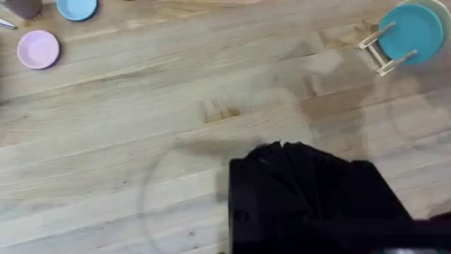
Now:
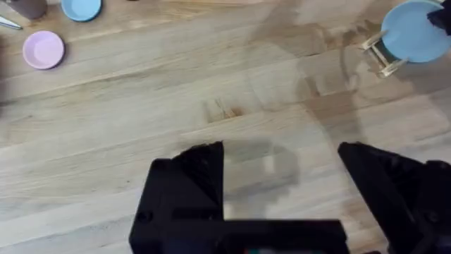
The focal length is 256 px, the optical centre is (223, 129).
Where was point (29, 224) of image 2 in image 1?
[25, 226]
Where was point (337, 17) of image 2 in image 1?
[334, 17]
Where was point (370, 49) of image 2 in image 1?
[366, 48]
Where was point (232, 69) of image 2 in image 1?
[229, 69]
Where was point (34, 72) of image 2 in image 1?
[29, 72]
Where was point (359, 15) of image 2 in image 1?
[355, 15]
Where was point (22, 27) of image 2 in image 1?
[16, 27]
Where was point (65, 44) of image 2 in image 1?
[61, 43]
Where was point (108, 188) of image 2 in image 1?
[105, 189]
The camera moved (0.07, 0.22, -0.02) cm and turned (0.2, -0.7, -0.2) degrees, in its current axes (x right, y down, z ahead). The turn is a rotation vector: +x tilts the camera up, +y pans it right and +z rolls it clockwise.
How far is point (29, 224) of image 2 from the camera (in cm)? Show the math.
Match in image 1: (25, 226)
Lens distortion: small
With the camera's turn undone = (25, 226) rotated by (-0.2, 0.7, 0.2) degrees = (29, 225)
Disparity in y = 225 − 224 = 1 px, too small to triangulate
Depth ≈ 48.6 cm
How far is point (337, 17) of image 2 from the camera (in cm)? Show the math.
Match in image 1: (334, 17)
Lens distortion: small
With the camera's turn undone = (334, 17) rotated by (-0.2, 0.7, 0.2) degrees = (338, 18)
Disparity in x = 338 − 337 = 1 px, too small to triangulate
Depth ≈ 55.1 cm
